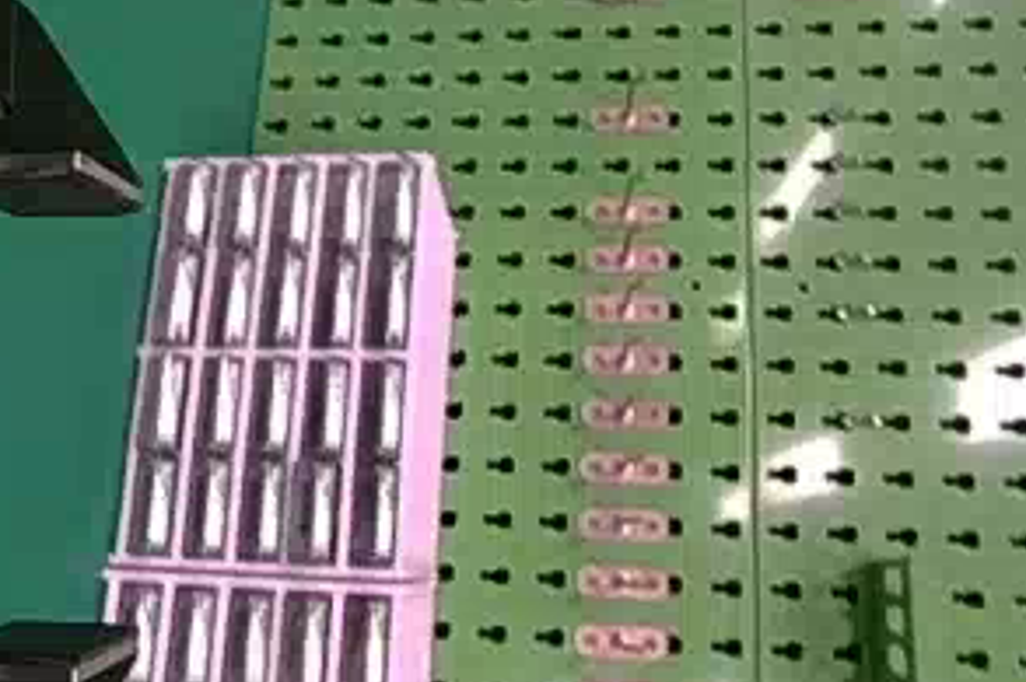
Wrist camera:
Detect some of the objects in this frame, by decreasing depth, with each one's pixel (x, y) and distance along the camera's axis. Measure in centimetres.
1. pink plastic clip: [614, 117], 74.5 cm
2. pink plastic clip: [607, 211], 72.6 cm
3. pink plastic clip: [607, 257], 71.7 cm
4. pink plastic clip: [632, 309], 70.5 cm
5. pink plastic clip: [600, 358], 69.8 cm
6. pink plastic clip: [604, 414], 68.8 cm
7. pink plastic clip: [600, 466], 67.9 cm
8. pink plastic clip: [600, 522], 66.9 cm
9. pink plastic clip: [600, 578], 65.8 cm
10. pink plastic clip: [593, 641], 64.9 cm

